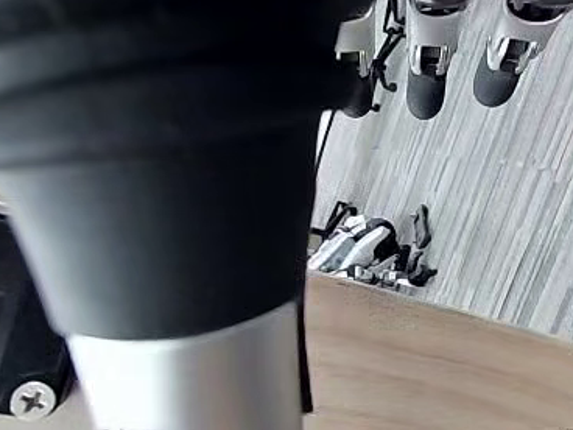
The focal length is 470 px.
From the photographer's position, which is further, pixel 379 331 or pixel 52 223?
pixel 379 331

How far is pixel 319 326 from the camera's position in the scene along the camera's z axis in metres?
0.166

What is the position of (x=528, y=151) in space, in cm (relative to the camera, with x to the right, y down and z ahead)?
(72.6, -19.1, 131.9)

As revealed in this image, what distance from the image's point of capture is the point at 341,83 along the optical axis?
0.063m

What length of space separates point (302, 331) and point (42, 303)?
115 mm

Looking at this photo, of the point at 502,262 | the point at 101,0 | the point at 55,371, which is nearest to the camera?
the point at 101,0

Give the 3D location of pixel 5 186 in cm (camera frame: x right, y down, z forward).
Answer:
(-3.3, -0.3, 6.2)

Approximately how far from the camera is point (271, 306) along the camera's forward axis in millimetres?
65

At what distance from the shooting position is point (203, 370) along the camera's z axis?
2.46 inches

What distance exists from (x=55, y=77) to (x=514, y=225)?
141.2cm

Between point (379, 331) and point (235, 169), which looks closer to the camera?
point (235, 169)

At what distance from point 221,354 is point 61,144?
3.1 centimetres

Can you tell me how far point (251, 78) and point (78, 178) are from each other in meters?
0.023

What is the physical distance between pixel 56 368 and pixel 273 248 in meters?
0.126

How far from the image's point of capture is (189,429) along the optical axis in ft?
0.208

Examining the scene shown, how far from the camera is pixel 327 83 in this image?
0.061 m

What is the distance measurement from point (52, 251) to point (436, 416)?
156 mm

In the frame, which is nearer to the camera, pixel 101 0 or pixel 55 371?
pixel 101 0

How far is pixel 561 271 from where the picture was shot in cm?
104.2

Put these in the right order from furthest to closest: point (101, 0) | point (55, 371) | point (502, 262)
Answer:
point (502, 262) → point (55, 371) → point (101, 0)

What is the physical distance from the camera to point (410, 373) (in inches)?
6.69

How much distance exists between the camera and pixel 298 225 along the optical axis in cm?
6.6

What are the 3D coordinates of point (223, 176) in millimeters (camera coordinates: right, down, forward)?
(-7, -5, 57)
